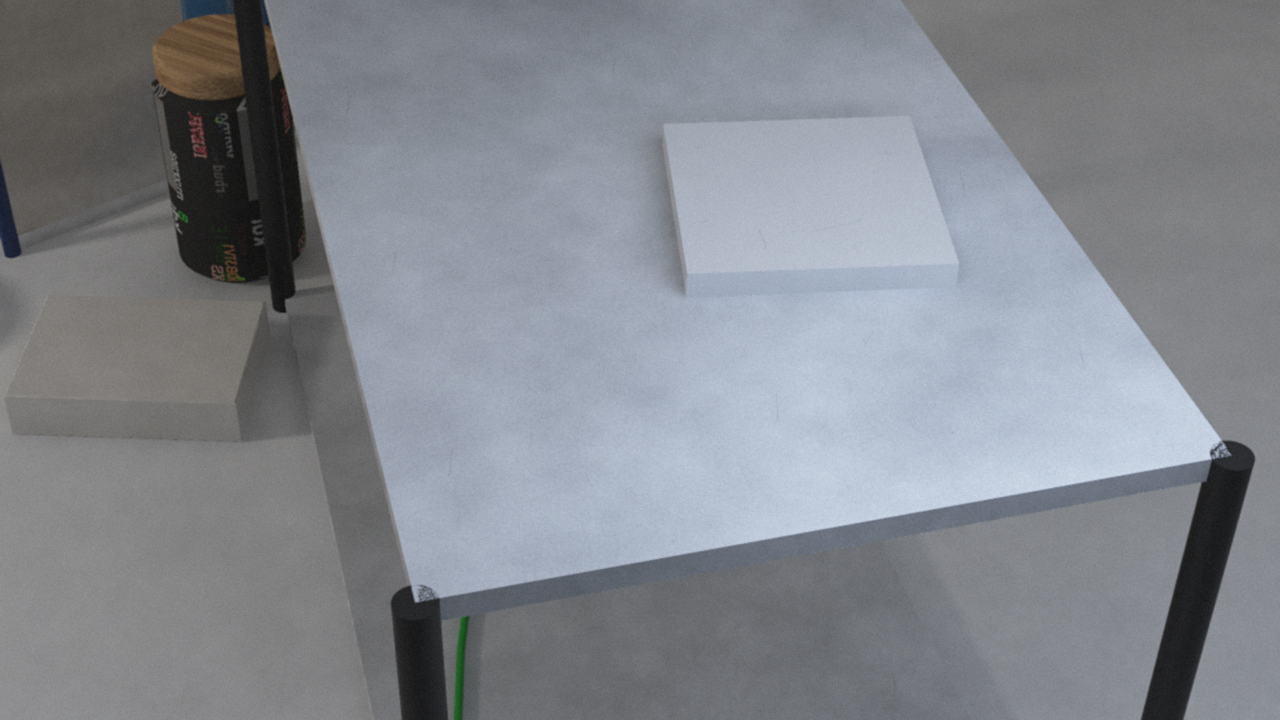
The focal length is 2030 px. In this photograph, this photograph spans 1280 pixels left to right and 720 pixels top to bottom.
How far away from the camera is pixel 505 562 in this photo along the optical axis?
550mm

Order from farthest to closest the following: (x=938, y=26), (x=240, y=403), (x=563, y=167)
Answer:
(x=938, y=26), (x=240, y=403), (x=563, y=167)

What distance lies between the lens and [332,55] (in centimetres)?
75.3

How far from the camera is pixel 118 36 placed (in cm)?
125.7

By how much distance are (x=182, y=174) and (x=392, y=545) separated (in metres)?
0.247

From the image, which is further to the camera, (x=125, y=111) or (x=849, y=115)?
(x=125, y=111)

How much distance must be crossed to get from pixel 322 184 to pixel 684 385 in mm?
160

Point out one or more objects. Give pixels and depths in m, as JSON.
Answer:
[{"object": "tile", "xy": [805, 207], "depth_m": 0.665}]

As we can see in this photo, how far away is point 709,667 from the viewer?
2.824 feet

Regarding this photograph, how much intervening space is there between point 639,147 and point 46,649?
0.365m

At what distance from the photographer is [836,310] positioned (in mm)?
638

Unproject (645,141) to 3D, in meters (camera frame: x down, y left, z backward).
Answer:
(-0.077, -0.002, -0.711)

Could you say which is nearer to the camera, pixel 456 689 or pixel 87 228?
pixel 456 689

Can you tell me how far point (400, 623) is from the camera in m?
0.535

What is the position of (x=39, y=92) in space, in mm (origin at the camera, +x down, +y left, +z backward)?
(-159, 357, -1205)

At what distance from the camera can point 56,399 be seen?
96.7cm

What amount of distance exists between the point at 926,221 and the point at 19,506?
1.608 feet

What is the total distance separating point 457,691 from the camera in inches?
33.22
